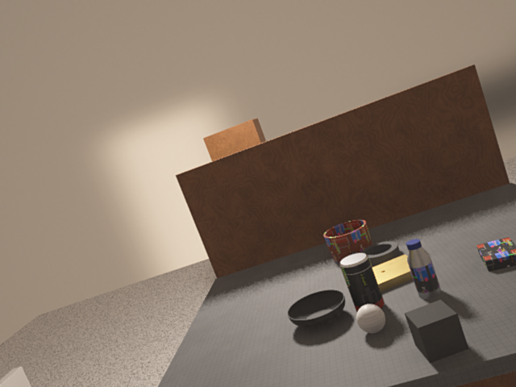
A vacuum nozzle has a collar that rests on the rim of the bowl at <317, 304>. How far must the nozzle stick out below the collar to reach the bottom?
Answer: 36mm.
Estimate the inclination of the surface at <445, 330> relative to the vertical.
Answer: 0 degrees.
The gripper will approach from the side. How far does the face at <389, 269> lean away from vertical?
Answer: 90 degrees.
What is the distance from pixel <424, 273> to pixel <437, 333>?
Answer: 221mm.
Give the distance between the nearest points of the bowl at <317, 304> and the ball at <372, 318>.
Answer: 66mm.
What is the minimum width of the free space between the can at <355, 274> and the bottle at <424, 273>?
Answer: 75mm.
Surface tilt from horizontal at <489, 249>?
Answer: 0 degrees.
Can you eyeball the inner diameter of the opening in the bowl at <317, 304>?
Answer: 136mm.
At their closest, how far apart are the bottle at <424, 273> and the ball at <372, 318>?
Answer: 111mm.
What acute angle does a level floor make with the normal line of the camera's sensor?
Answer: 8 degrees.
